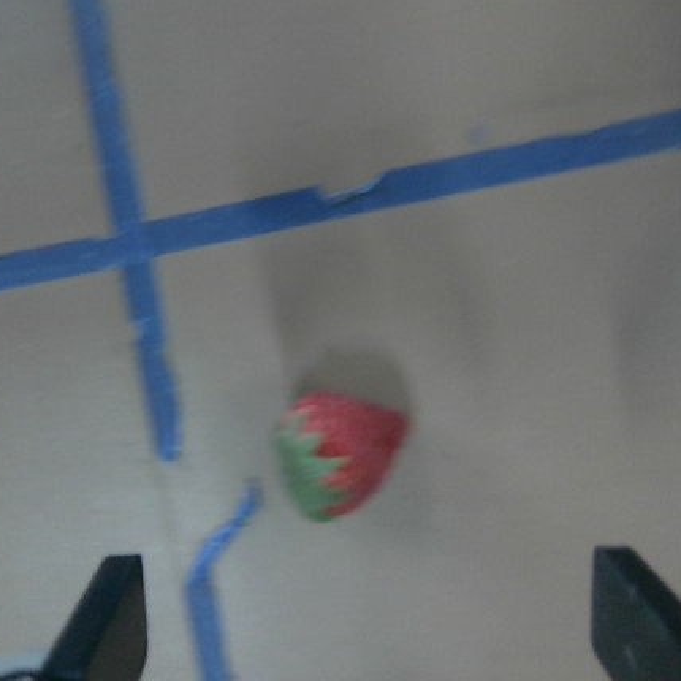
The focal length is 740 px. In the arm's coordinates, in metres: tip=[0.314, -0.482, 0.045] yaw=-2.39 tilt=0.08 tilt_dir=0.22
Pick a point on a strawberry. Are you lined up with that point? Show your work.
Strawberry: at (339, 442)
Where the gripper would land: (364, 493)
Gap right in the picture ~ -0.005 m
Gap up in the picture ~ 0.022 m
Picture right, in the arm's axes = (cos(yaw), sin(yaw)) = (cos(-2.39), sin(-2.39)) = (-0.731, -0.683)
Picture up, in the arm's axes = (-sin(yaw), cos(yaw)) = (0.683, -0.731)
Move = gap right * picture right + gap up * picture up = -0.005 * (-0.731, -0.683) + 0.022 * (0.683, -0.731) = (0.019, -0.013) m
New position = tip + move = (0.314, -0.482) + (0.019, -0.013) = (0.333, -0.495) m
Distance to move = sqrt(0.019**2 + (-0.013)**2) = 0.023 m
Lined up (within 0.02 m)? 0.023 >= 0.02, so no
